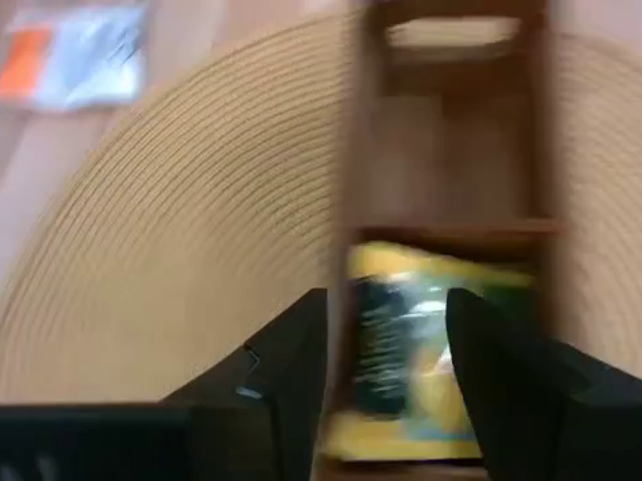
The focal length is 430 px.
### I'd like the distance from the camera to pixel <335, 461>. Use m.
0.138 m

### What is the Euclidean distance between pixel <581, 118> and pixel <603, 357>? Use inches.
4.2 in

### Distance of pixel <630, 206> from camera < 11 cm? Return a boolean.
false

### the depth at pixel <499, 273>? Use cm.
15.0 cm

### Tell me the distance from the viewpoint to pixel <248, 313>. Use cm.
19.2 cm

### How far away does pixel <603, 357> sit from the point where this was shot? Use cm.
15.9 cm

